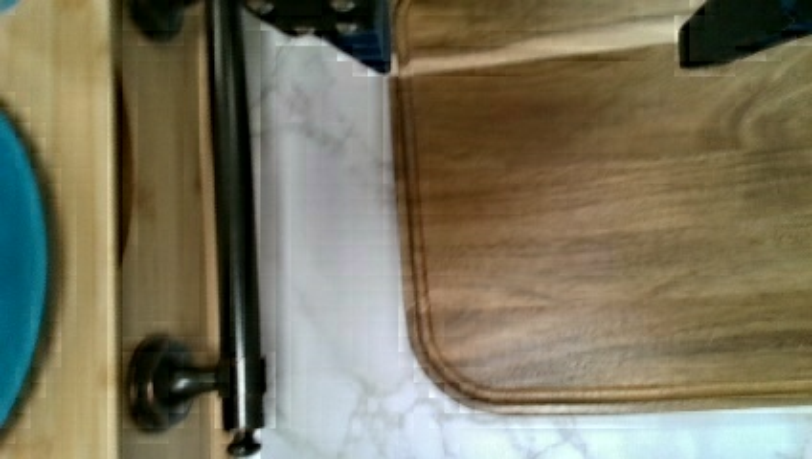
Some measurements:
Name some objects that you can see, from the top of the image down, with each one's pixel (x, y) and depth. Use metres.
1. brown wooden cutting board: [592, 222]; 0.360 m
2. blue plate: [23, 240]; 0.262 m

